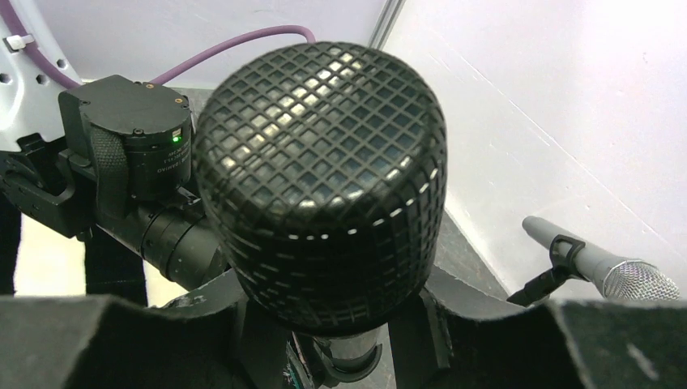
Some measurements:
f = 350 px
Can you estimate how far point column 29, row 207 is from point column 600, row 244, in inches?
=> Roughly 27.3 in in a straight line.
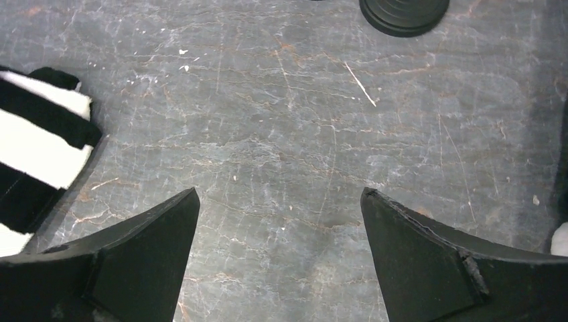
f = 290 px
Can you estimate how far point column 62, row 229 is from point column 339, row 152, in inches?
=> Roughly 13.0 in in a straight line.
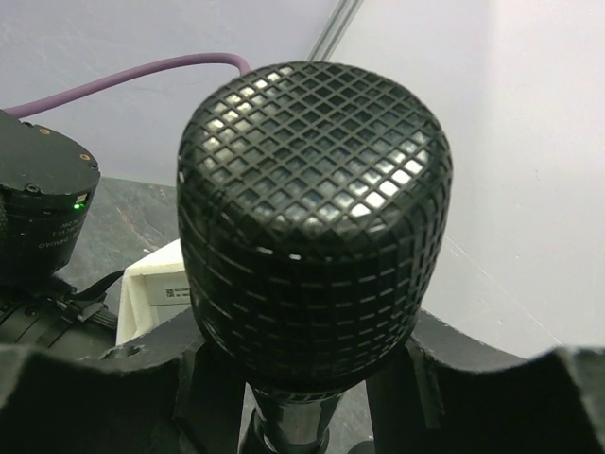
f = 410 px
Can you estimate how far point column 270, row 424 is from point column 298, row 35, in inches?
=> Roughly 32.4 in in a straight line.
